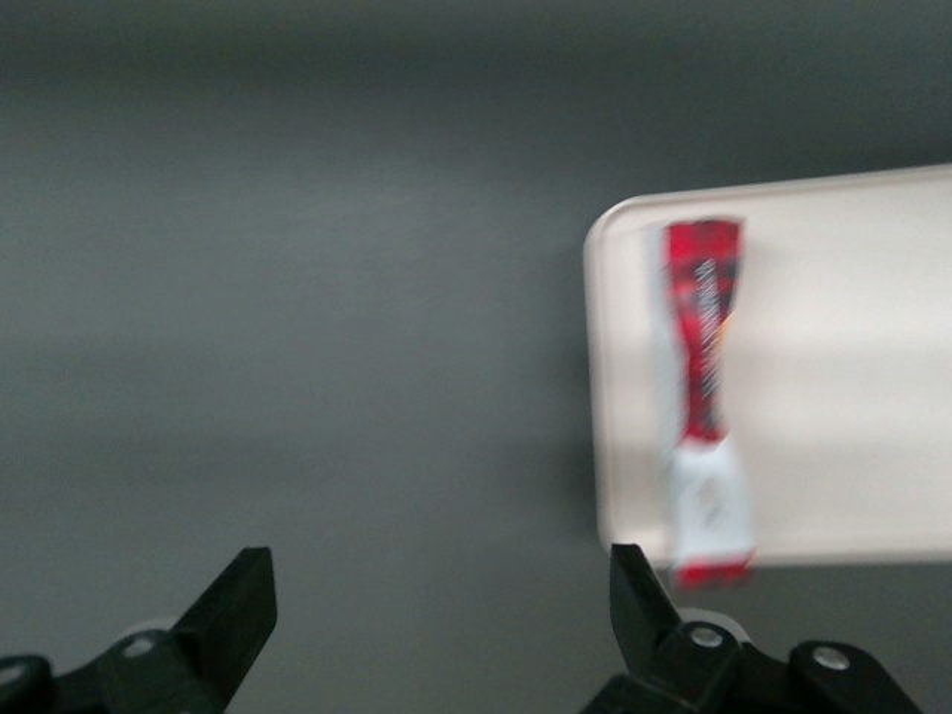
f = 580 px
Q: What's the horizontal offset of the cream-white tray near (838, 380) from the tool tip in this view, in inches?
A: right 10.1 inches
